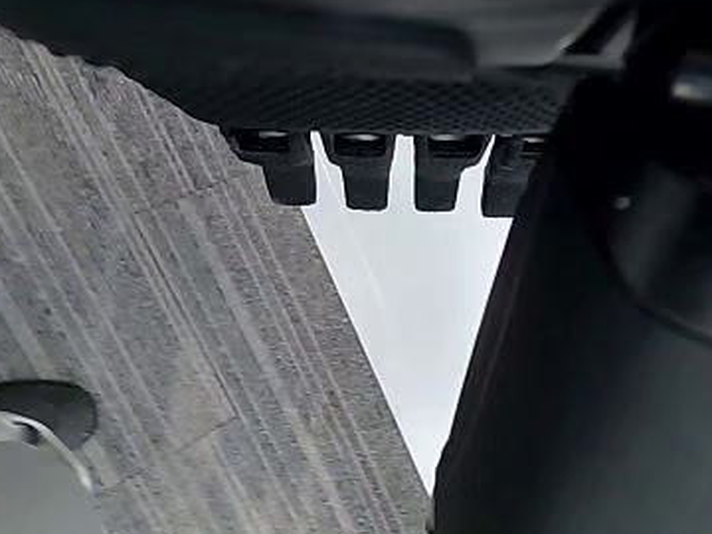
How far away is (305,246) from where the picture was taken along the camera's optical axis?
0.670 m

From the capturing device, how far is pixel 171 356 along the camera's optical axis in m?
0.603

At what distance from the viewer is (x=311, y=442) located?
656 millimetres

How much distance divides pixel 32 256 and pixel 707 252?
609 millimetres

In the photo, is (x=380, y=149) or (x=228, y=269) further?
(x=228, y=269)

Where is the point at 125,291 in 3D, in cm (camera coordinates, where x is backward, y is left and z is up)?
(-59.0, 21.7, -2.5)

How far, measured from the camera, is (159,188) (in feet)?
1.999

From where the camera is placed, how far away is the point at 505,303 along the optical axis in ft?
0.161

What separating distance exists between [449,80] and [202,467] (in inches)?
23.98

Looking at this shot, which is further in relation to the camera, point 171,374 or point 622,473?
point 171,374

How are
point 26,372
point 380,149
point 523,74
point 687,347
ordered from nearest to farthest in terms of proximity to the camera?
point 687,347, point 523,74, point 380,149, point 26,372

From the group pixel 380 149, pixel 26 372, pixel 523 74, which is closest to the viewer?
pixel 523 74

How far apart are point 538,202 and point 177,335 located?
0.596 metres

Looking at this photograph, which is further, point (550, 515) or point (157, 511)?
point (157, 511)

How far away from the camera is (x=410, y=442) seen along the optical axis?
68.4 centimetres

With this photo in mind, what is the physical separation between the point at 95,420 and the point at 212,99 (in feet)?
1.851

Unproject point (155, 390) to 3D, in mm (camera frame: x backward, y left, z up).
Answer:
(-594, 194, -122)

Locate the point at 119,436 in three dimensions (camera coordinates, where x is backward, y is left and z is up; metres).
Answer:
(-0.579, 0.223, -0.162)

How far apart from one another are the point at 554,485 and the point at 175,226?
0.604 metres

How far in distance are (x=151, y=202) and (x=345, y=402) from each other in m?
0.295

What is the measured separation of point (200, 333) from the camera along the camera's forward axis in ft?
2.020

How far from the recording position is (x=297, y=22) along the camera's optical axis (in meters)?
0.052

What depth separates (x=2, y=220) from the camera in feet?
1.816
